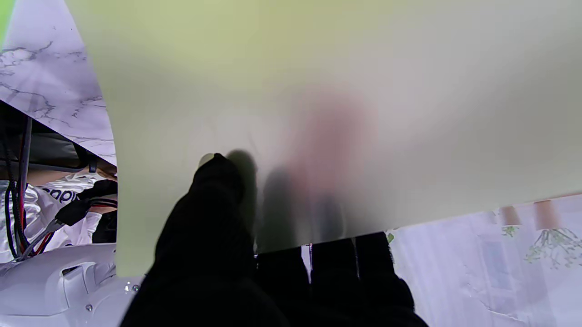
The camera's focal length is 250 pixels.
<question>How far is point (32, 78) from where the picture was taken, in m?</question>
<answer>Looks like 0.270 metres.</answer>
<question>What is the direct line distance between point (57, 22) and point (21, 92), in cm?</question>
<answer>Around 14.6 centimetres.</answer>
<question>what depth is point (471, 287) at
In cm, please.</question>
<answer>54.1 centimetres.</answer>
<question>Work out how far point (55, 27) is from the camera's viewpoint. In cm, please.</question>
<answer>Point (55, 27) sits about 21.5 centimetres away.</answer>
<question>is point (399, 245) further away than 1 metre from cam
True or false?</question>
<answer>False.</answer>
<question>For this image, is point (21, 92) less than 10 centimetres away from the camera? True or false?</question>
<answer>False.</answer>
